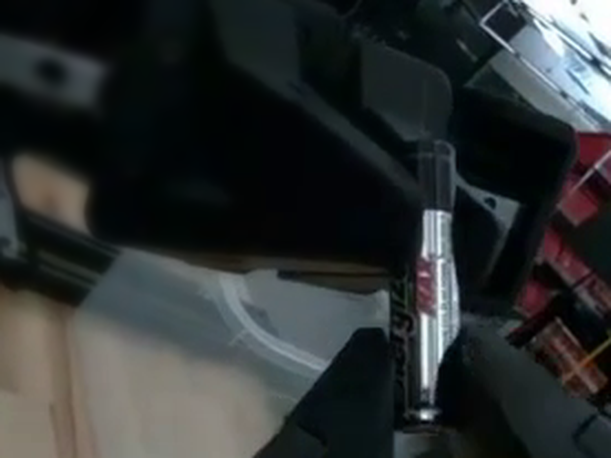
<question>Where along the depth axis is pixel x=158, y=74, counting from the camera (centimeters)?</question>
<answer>About 14.3 centimeters.</answer>
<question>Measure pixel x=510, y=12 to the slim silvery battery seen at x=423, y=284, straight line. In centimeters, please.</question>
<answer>About 548.3 centimeters.</answer>
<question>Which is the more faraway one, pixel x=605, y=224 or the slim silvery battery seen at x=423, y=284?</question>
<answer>Pixel x=605, y=224.</answer>
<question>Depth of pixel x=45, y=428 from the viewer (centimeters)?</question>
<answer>About 44.7 centimeters.</answer>
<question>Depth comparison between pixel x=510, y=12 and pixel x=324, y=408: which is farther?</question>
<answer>Pixel x=510, y=12.</answer>
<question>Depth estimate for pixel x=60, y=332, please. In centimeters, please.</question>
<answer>About 52.4 centimeters.</answer>
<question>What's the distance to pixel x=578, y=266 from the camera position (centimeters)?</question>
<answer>About 322.4 centimeters.</answer>
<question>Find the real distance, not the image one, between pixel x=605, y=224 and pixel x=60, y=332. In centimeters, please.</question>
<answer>About 307.1 centimeters.</answer>
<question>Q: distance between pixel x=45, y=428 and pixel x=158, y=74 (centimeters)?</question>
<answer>About 36.4 centimeters.</answer>
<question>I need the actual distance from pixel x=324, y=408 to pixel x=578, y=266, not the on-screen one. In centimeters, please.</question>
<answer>About 338.7 centimeters.</answer>
